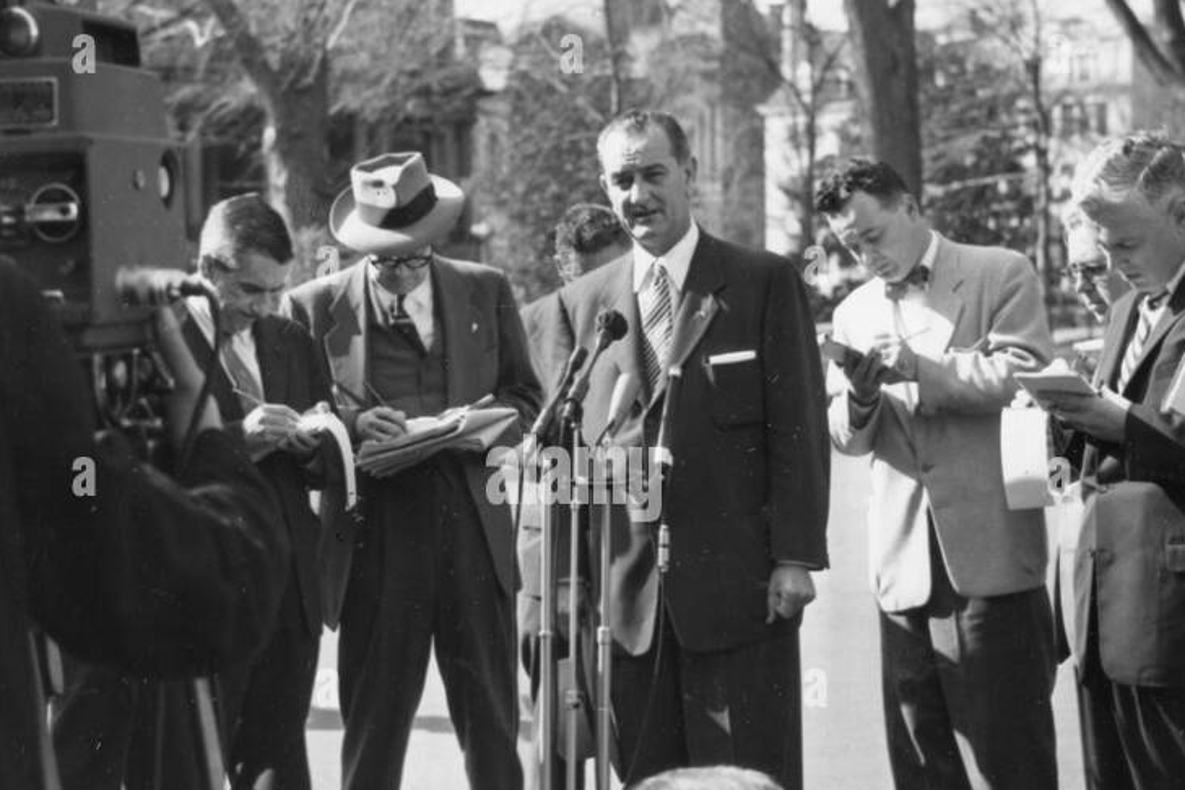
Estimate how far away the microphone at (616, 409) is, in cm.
668.4
